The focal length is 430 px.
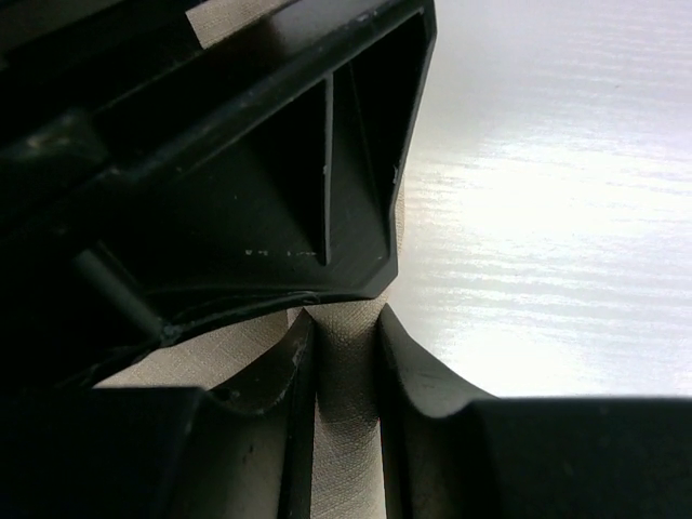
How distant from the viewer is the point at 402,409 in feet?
0.270

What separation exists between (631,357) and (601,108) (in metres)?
0.090

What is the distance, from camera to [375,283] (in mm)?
113

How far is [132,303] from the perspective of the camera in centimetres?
5.7

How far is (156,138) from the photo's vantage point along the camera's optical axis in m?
0.045

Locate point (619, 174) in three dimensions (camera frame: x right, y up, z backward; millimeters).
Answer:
(95, 31, -149)

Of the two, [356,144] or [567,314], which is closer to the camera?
[356,144]

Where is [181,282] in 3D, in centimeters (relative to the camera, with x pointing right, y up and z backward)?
(-2.7, -0.3, -6.7)

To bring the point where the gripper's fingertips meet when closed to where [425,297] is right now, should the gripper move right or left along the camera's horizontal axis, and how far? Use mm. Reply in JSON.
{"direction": "right", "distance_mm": 29}

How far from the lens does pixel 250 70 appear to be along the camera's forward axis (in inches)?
2.01

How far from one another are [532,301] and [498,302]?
1.2cm

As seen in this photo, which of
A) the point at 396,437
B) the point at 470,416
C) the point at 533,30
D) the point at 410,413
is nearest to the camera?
the point at 470,416

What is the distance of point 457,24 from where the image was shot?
151mm

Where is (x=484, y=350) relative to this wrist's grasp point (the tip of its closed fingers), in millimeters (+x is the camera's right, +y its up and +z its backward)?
(51, -14, -6)

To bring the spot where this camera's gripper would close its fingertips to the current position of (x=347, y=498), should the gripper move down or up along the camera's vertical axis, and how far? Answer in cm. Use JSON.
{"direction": "down", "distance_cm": 6.5}

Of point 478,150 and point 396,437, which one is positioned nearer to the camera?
point 396,437

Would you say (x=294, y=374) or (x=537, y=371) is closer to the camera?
(x=294, y=374)

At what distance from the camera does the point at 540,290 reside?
0.153 m

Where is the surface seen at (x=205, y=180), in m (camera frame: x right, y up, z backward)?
(-0.022, 0.012, -0.065)

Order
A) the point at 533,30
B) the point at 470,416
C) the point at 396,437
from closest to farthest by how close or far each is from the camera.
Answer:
the point at 470,416 < the point at 396,437 < the point at 533,30

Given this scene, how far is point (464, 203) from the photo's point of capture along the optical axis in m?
0.154

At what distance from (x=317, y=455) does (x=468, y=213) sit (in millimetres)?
100

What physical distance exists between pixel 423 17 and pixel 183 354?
145mm

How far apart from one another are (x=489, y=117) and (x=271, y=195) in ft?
0.349

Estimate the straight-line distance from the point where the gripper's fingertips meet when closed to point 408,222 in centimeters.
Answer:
4.0

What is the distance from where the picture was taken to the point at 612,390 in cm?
15.3

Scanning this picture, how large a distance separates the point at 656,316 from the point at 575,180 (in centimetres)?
5.7
